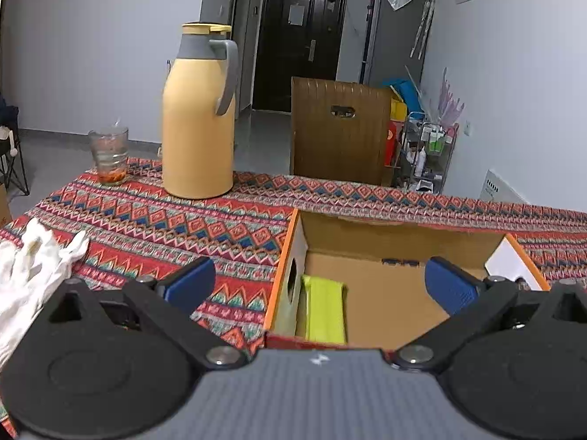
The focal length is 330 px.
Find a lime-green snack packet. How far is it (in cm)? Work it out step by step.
Pixel: (325, 309)
Edges: (305, 310), (343, 309)
Apparent size = √((343 - 305)² + (310 - 309)²) = 38 px
True size ≈ 4.1 cm
Depth = focal length · true size / apparent size = 330 · 4.1 / 38 = 35.6 cm
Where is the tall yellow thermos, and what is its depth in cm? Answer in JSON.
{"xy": [199, 113], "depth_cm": 51.0}
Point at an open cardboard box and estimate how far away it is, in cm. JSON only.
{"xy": [397, 237], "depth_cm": 45.1}
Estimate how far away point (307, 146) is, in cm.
118.0
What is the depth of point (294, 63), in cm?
458.6
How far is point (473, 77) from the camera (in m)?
1.829
